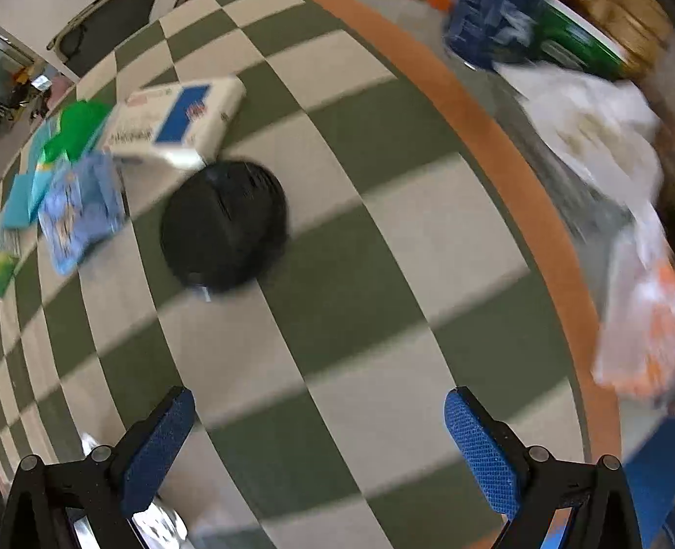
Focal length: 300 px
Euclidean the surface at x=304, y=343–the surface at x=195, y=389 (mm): 81
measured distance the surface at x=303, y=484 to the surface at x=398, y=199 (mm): 187
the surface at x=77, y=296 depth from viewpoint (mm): 195
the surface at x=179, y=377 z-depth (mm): 173
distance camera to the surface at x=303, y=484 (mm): 152
